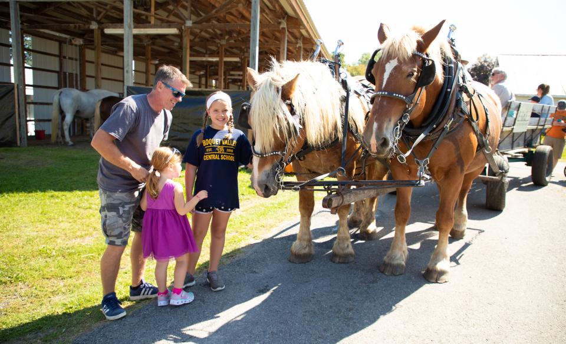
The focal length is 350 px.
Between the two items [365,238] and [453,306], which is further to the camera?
[365,238]

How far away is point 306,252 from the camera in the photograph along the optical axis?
151 inches

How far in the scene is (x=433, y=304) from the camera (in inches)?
118

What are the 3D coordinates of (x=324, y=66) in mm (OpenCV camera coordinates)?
(389, -986, 3258)

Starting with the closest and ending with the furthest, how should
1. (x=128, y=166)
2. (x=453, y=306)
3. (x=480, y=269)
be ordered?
(x=128, y=166)
(x=453, y=306)
(x=480, y=269)

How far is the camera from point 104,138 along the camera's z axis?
247cm

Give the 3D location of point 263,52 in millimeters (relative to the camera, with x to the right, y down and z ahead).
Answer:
(-1197, -7237, 21078)

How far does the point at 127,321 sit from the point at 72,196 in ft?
13.7

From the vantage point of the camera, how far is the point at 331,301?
3.05 m

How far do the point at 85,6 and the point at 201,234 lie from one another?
15.0 metres

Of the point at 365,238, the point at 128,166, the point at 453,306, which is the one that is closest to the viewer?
the point at 128,166

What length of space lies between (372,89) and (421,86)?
162cm

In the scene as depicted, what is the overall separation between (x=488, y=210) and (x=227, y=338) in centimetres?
511

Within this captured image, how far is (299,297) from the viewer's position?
310 cm

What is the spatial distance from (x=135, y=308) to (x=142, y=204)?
0.87m

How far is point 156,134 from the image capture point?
9.45 feet

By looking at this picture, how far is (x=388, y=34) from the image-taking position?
2867 millimetres

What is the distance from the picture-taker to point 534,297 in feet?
10.2

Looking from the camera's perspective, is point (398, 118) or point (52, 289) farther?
point (52, 289)

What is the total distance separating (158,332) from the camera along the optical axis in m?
2.54

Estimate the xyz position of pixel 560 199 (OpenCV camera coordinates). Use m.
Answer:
(5.15, 0.52, 6.46)

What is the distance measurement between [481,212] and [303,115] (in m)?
4.41

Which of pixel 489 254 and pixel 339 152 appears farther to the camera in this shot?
pixel 489 254
